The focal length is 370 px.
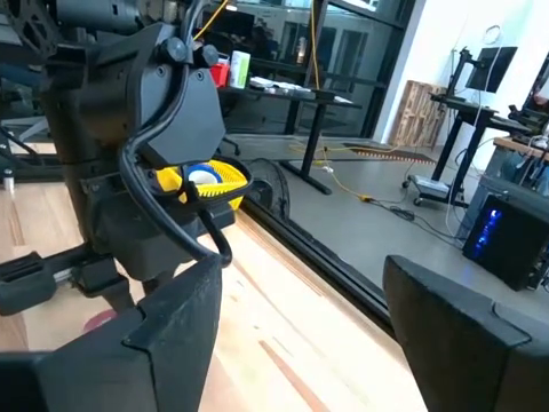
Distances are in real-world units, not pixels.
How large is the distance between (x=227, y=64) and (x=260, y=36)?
219.0 centimetres

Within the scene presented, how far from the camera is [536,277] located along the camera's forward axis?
2.422m

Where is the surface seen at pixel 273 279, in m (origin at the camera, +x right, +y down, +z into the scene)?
(0.000, 0.090, 0.456)

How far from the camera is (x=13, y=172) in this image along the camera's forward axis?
516 millimetres

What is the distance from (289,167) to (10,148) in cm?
315.1

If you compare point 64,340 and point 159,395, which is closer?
point 159,395

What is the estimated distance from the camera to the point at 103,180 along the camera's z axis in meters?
0.249

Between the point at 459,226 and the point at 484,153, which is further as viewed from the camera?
the point at 484,153

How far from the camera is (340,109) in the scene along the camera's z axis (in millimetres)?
5389

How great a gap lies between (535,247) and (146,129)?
2.762m

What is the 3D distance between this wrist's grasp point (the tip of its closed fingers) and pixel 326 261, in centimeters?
39.4

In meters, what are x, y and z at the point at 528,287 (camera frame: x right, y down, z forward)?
(1.713, 0.550, 2.472)

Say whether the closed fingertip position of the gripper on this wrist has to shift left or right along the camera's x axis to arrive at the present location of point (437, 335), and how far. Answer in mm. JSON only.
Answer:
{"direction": "right", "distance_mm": 24}

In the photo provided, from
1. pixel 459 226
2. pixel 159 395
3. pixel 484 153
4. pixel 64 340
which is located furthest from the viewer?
pixel 484 153

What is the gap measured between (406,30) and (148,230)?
6130 mm

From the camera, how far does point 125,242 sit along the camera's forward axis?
0.229 metres

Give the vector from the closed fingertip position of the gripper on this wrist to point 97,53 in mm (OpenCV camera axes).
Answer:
(-118, -111, 115)

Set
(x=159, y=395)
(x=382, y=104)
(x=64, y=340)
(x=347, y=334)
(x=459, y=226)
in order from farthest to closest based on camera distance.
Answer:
(x=382, y=104), (x=459, y=226), (x=347, y=334), (x=64, y=340), (x=159, y=395)

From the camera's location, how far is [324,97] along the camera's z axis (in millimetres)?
2988

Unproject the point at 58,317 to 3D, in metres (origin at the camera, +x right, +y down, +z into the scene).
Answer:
(-0.193, 0.100, 0.330)

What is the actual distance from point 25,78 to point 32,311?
10.011 feet

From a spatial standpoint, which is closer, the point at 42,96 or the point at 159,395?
the point at 159,395

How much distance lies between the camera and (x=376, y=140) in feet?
19.218

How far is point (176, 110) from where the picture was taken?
0.676ft

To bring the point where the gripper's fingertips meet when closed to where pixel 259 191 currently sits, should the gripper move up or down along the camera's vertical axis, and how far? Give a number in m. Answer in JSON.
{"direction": "up", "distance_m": 0.044}

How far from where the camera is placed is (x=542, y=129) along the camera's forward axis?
2597 mm

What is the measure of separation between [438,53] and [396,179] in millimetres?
2566
